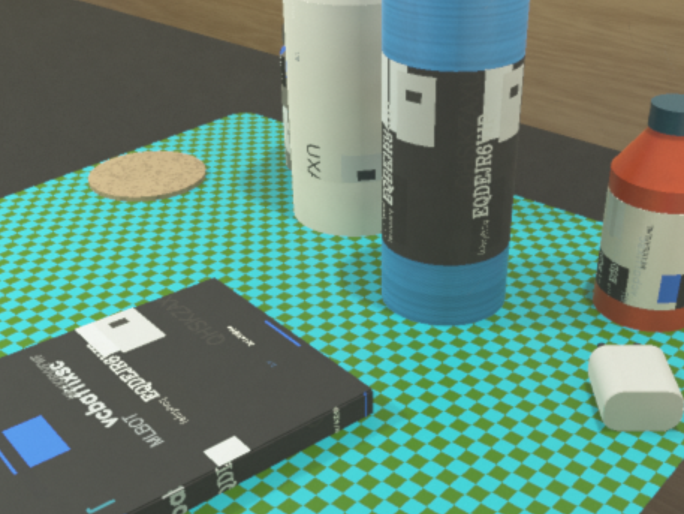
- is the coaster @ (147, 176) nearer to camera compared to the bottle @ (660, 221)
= No.
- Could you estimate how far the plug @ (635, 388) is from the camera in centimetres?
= 43.8
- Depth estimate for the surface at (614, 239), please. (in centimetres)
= 51.7
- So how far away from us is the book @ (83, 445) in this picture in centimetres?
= 42.6
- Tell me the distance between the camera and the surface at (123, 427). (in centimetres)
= 43.7
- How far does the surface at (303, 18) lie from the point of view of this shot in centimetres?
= 57.9
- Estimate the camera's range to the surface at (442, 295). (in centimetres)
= 52.6
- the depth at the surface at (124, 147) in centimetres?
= 78.8
